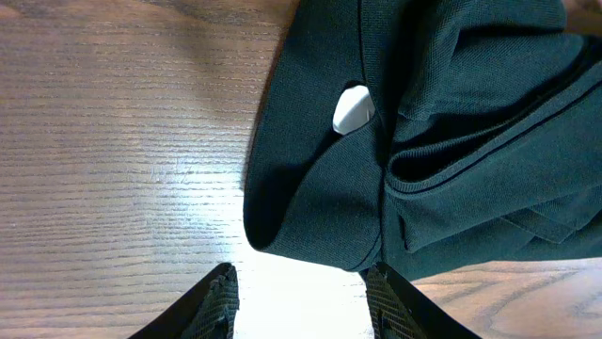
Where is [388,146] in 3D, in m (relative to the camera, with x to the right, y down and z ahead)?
(0.046, -0.013, 0.164)

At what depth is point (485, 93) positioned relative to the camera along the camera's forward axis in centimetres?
14.4

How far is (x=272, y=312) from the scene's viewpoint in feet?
0.70

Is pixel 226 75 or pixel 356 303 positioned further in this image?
pixel 356 303

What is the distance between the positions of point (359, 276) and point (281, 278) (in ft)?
0.18

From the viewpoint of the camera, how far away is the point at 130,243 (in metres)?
0.18

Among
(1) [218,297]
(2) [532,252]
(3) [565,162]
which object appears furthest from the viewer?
(2) [532,252]

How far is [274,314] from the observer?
0.700 feet

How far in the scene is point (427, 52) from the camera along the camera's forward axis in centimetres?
13.3

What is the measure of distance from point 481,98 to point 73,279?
24.4 cm

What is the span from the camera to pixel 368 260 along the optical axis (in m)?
0.18

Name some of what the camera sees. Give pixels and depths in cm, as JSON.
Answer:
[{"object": "small white tag", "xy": [353, 108], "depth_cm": 16.6}]

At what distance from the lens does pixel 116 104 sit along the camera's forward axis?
150mm

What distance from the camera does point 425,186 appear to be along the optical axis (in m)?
0.15

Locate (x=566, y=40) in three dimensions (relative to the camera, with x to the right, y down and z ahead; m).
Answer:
(0.122, -0.060, 0.141)

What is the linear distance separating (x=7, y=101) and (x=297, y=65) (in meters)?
0.14

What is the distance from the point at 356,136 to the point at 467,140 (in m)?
0.06

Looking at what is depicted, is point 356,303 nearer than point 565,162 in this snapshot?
No
